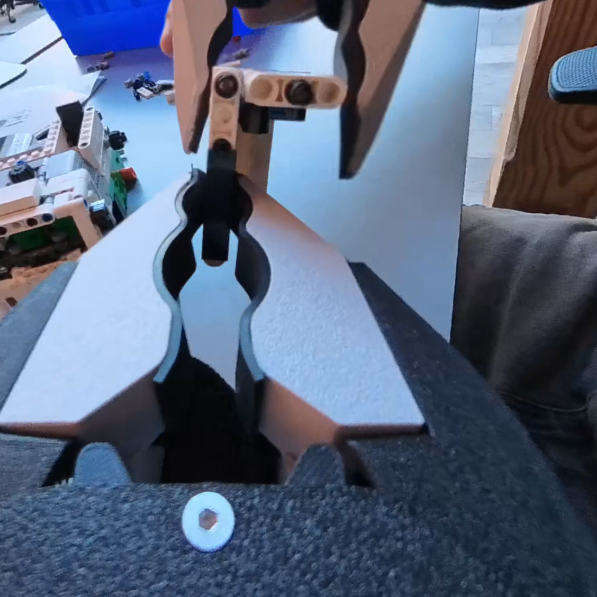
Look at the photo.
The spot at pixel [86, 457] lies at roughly 5.9 cm from the camera.
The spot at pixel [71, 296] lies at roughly 8.0 cm from the camera.
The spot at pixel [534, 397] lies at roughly 33.8 cm from the camera.
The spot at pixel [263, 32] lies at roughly 45.2 cm from the camera.
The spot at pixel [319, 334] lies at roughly 8.3 cm from the camera.
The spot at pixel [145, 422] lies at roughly 7.0 cm from the camera.
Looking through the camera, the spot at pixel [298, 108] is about 11.5 cm away.
